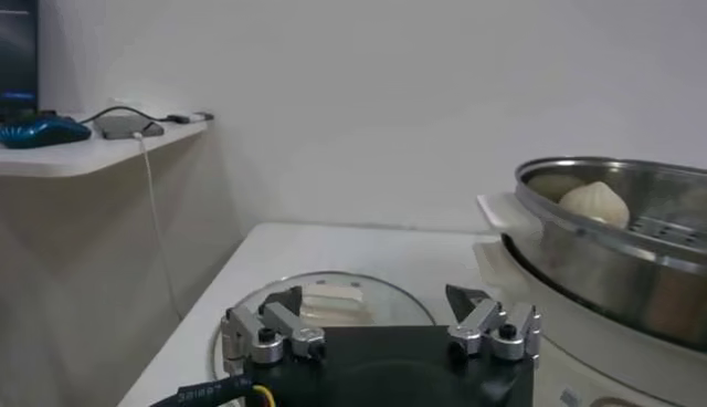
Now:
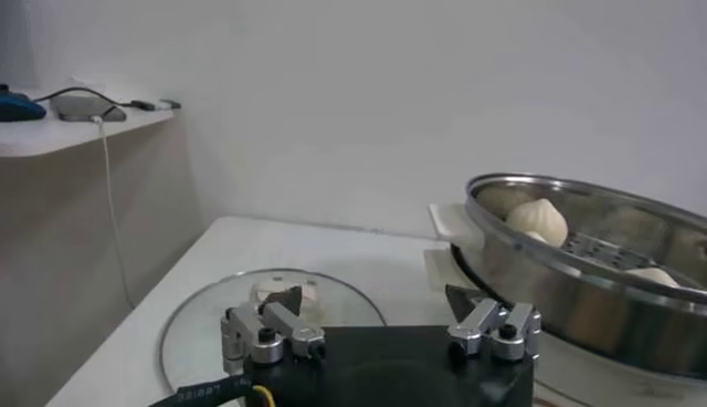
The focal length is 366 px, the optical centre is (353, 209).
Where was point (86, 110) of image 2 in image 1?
[127, 127]
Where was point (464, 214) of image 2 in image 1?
[517, 203]
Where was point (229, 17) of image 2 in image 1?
[255, 24]
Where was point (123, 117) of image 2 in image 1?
[161, 132]
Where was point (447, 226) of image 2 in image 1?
[500, 216]
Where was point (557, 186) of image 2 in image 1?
[615, 167]
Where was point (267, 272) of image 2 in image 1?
[310, 276]
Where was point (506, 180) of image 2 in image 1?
[558, 165]
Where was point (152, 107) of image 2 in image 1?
[187, 120]
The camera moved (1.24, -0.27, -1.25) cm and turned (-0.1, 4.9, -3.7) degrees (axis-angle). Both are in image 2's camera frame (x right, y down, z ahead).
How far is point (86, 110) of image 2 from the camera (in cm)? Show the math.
Same point in image 1: (127, 127)
Lens distortion: small
Without the rotation = (127, 127) rotated by (0.1, -4.9, 3.7) degrees = (87, 105)
Shift in y = 105 - 110 = -5 px, too small to triangulate
Estimated depth ≈ 52.7 cm
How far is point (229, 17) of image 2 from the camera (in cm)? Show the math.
Same point in image 1: (255, 24)
Lens distortion: small
Without the rotation = (255, 24) rotated by (0.1, -4.9, 3.7) degrees = (233, 11)
Shift in y = 11 - 17 = -6 px, too small to triangulate
Estimated depth ≈ 65.5 cm
